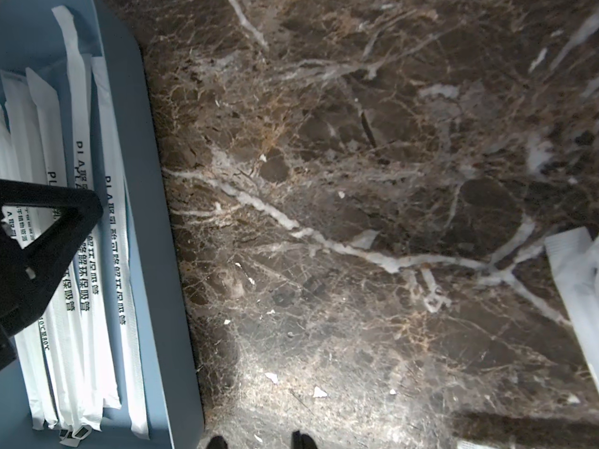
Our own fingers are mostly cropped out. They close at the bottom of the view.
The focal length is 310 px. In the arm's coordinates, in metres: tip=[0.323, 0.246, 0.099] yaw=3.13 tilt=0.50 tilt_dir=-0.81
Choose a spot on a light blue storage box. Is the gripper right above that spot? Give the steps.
Light blue storage box: at (11, 37)
Where the gripper would land: (314, 348)
Error right in the image: about -0.178 m
Error up in the image: about 0.169 m
Image right, in the arm's axes = (cos(yaw), sin(yaw)) = (cos(3.13), sin(3.13)) = (-1.000, 0.012)
Image up, in the arm's axes = (-sin(yaw), cos(yaw)) = (-0.012, -1.000)
Move = error right * image right + error up * image up = -0.178 * (-1.000, 0.012) + 0.169 * (-0.012, -1.000) = (0.176, -0.171) m
Goal = tip + move = (0.323, 0.246) + (0.176, -0.171) = (0.499, 0.075) m
Length of the move = sqrt(0.176^2 + (-0.171)^2) = 0.245 m
Lined up (within 0.02 m)? 0.245 >= 0.02, so no
